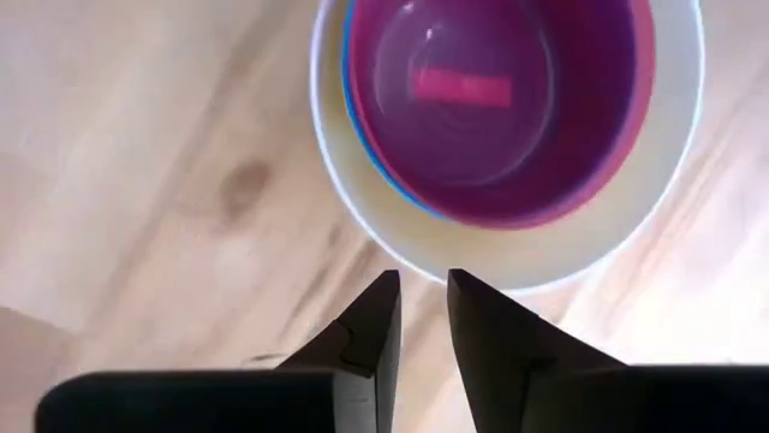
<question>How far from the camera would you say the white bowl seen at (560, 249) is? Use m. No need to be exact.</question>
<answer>0.17</answer>
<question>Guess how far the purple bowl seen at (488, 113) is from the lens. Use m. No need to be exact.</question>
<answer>0.19</answer>
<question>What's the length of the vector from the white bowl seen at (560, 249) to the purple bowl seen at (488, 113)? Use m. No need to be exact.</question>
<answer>0.07</answer>
